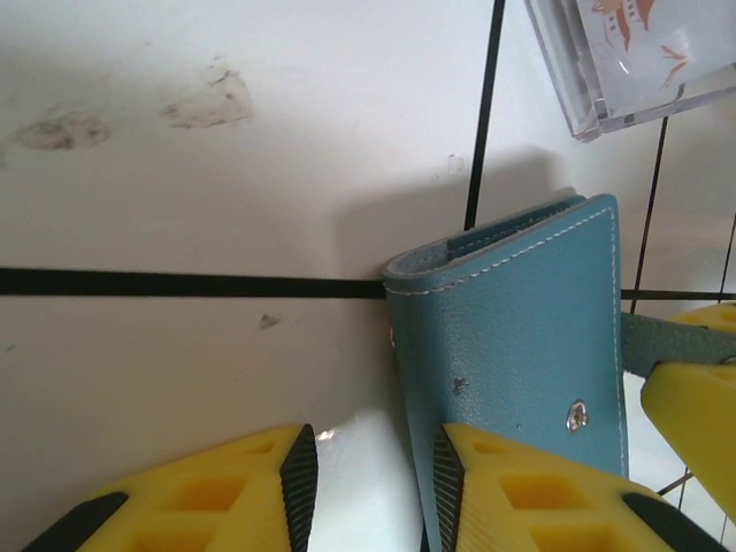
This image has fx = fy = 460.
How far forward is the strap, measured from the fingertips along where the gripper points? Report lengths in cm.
3.9 cm
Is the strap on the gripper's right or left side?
right
